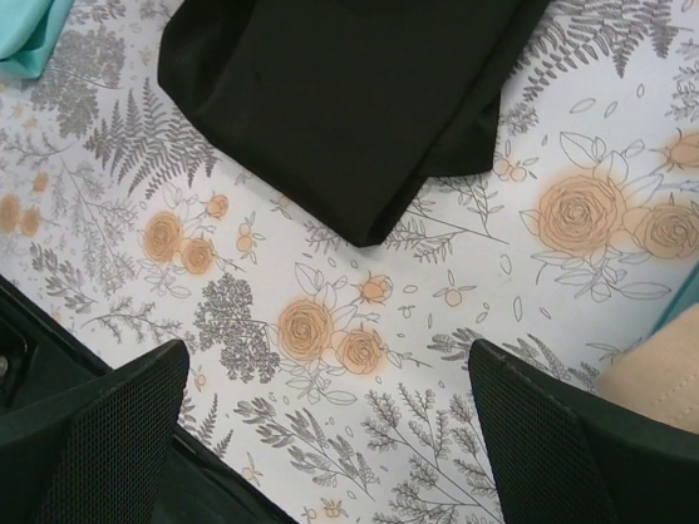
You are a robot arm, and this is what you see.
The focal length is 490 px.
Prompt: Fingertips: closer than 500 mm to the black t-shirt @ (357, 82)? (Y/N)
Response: Y

